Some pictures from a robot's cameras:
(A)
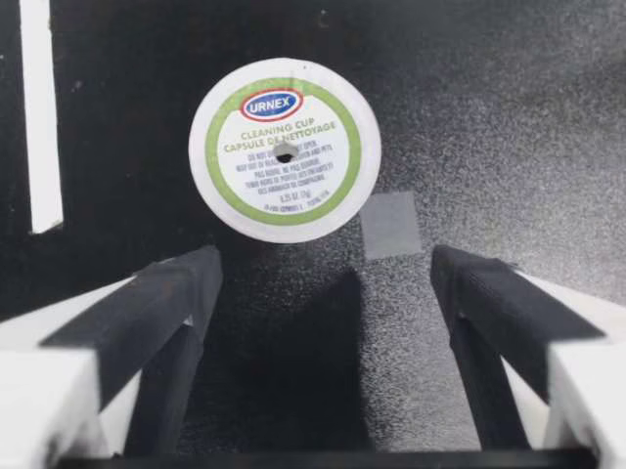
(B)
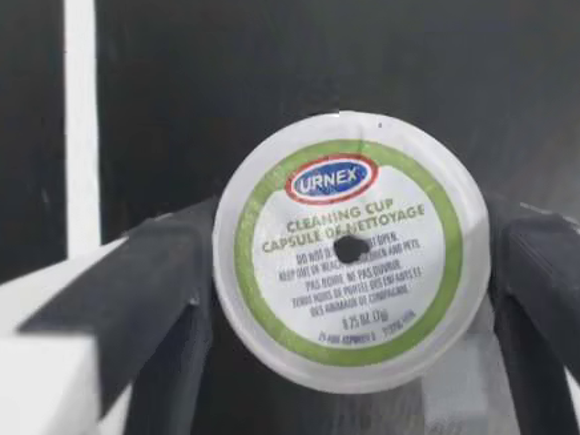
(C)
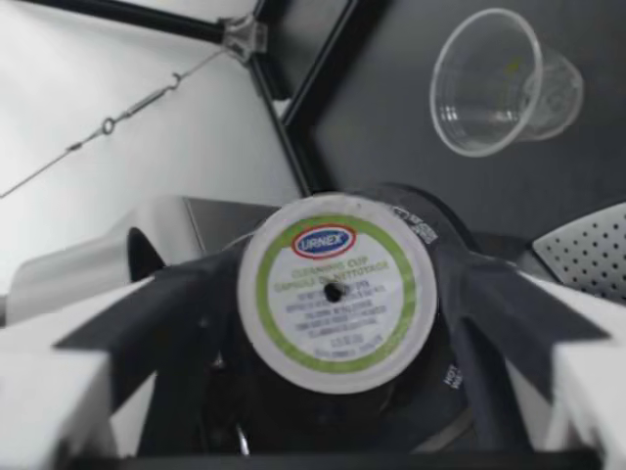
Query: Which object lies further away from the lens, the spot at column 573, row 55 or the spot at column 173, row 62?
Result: Of the spot at column 573, row 55 and the spot at column 173, row 62, the camera is farther from the spot at column 173, row 62.
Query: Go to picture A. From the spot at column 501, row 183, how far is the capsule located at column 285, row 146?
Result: Taking depth into account, the spot at column 501, row 183 and the capsule located at column 285, row 146 are 0.082 m apart.
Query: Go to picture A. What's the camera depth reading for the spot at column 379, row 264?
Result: Relative to the camera, the spot at column 379, row 264 sits at a depth of 0.194 m.
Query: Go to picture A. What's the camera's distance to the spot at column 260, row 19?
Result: From where the picture was taken, the spot at column 260, row 19 is about 0.201 m away.
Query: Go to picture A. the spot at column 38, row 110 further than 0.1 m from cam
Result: yes
